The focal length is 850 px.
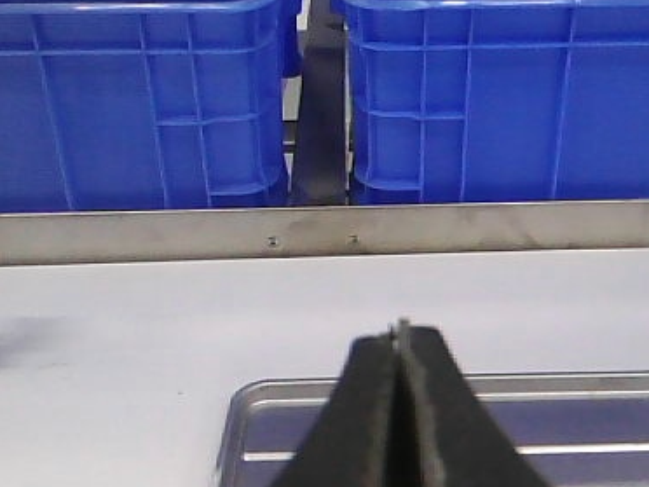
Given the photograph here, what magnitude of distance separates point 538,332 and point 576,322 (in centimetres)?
2.6

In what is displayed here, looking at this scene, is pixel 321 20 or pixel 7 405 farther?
pixel 321 20

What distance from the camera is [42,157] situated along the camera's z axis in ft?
1.900

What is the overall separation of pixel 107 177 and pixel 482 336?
27.1 centimetres

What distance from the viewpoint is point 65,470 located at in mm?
426

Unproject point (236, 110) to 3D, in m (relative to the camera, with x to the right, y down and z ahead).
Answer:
(-0.057, -0.086, 0.552)

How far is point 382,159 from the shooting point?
0.572 meters

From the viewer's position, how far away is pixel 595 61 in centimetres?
52.1

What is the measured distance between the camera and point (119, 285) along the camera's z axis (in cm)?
58.0

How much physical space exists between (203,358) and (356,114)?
0.632 ft

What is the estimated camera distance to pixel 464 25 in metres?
0.509

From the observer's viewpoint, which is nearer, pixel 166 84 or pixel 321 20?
pixel 166 84

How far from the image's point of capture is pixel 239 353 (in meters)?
0.500

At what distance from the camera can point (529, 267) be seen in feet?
1.847

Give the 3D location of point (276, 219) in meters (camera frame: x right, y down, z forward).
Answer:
(-0.032, -0.017, 0.586)

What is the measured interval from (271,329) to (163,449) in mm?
110

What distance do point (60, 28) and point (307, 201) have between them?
0.632ft

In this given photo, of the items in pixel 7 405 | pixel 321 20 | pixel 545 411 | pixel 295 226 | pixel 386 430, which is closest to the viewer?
pixel 386 430

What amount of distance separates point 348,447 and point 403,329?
30mm

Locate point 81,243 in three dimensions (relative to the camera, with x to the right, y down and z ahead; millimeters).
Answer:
(-165, -1, 602)

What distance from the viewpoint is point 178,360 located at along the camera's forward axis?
49.9cm

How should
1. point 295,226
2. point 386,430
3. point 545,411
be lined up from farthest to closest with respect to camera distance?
point 295,226, point 545,411, point 386,430

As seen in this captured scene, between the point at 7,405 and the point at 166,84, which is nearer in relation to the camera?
the point at 7,405
